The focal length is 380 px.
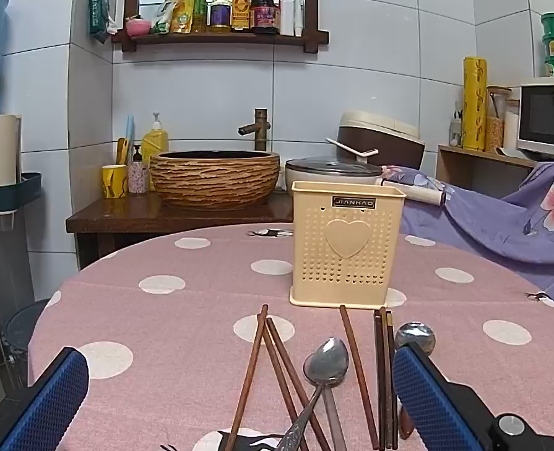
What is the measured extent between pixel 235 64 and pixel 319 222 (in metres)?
1.027

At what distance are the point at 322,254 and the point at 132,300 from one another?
0.260 meters

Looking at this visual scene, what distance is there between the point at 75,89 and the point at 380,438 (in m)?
1.072

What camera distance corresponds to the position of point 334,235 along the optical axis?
0.466 meters

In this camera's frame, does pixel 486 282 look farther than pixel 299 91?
No

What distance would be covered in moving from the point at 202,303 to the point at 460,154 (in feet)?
4.475

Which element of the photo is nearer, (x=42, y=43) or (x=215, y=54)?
(x=42, y=43)

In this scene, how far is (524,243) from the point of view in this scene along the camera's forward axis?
791mm

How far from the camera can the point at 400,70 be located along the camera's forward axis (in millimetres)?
1367

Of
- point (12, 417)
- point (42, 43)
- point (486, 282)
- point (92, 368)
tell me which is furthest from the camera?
point (42, 43)

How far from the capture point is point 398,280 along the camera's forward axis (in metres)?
0.588

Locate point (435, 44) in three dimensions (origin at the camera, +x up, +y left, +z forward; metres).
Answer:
(0.748, -0.670, 1.354)

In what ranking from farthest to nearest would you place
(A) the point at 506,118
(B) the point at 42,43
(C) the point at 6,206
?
1. (A) the point at 506,118
2. (B) the point at 42,43
3. (C) the point at 6,206

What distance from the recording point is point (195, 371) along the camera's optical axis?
0.343 metres

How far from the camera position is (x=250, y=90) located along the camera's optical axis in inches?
51.94

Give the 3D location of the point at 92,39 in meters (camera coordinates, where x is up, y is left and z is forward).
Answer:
(0.593, 0.565, 0.992)

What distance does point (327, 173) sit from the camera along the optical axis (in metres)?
0.973

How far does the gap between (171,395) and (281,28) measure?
122.3cm

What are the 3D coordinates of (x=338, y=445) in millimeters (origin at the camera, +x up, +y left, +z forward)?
(-169, -52, 257)

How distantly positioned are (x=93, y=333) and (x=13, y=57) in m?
0.911

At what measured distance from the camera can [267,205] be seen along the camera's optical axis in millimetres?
1092

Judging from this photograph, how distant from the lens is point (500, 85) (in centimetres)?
125.4
